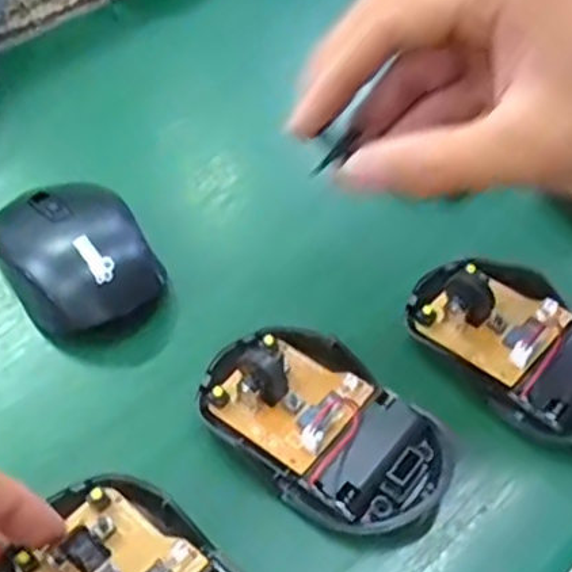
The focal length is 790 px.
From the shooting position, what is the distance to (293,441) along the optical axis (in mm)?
280

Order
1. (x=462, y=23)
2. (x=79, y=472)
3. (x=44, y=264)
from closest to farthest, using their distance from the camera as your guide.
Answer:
1. (x=462, y=23)
2. (x=79, y=472)
3. (x=44, y=264)

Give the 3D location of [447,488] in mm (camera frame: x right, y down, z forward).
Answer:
(56, 70, 270)

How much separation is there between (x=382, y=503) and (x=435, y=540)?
2.2cm

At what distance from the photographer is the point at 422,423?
27.9 cm

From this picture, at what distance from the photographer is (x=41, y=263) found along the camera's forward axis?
1.090 feet

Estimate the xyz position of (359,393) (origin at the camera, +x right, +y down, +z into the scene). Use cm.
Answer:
(2.8, 4.1, 29.5)

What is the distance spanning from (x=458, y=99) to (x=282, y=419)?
0.131 meters

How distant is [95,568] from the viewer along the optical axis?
0.255 meters

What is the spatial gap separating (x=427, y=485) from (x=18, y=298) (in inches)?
7.40

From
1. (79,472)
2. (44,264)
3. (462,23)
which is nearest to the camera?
(462,23)

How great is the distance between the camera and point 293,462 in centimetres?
27.6

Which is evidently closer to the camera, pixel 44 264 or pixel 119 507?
pixel 119 507

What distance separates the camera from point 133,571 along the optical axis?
0.820 ft

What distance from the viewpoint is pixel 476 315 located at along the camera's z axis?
31.0cm

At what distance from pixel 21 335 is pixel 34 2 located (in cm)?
26.4

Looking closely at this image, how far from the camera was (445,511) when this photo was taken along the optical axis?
0.886 feet

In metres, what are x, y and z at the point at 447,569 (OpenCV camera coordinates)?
(0.054, 0.094, 0.256)

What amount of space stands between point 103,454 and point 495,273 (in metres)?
0.173

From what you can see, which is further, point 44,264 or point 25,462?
point 44,264

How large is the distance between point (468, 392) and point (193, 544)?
0.117 m

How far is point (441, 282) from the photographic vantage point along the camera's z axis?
0.331 m

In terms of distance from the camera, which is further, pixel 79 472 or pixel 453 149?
pixel 79 472
